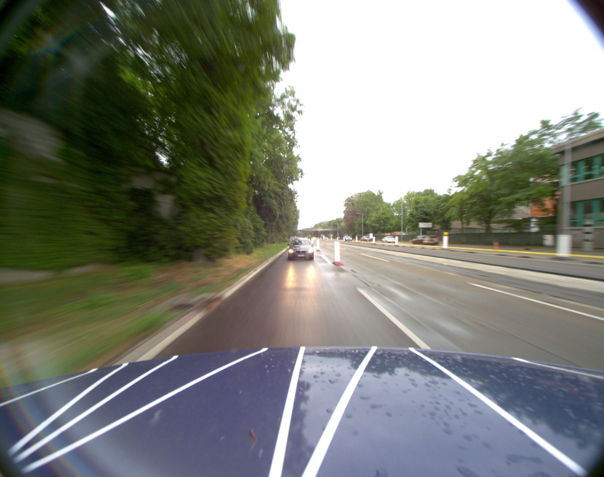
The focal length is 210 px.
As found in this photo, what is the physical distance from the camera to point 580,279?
6.21 metres

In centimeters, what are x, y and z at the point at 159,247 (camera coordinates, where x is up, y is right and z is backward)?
(-29, -594, -876)

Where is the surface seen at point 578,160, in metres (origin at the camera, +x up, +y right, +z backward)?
(8.06, 27.69, -21.30)

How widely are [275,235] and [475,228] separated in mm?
35072

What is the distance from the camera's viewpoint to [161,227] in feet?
29.7

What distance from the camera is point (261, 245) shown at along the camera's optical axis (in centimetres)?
2566

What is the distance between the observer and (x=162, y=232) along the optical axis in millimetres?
8742

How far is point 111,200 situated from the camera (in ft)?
23.5

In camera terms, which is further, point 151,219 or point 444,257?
point 444,257

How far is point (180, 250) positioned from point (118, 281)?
3.85 meters

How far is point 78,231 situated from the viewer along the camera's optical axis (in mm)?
6187

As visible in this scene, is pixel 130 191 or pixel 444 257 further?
pixel 444 257

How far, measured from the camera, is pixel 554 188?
23374 millimetres

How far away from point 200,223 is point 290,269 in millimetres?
4817

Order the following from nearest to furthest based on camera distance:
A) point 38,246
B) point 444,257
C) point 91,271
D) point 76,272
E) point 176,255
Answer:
1. point 38,246
2. point 76,272
3. point 91,271
4. point 176,255
5. point 444,257

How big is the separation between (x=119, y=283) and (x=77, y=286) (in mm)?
809

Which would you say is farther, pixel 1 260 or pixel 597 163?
pixel 597 163

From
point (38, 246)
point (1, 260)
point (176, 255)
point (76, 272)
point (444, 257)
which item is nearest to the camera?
point (1, 260)

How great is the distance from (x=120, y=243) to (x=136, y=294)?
3.97 meters

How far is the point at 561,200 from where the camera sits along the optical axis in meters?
21.6

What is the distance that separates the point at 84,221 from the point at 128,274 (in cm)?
220

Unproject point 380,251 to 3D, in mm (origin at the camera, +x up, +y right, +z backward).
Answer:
(-825, 5774, -15760)

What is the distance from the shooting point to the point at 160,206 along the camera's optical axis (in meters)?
9.94
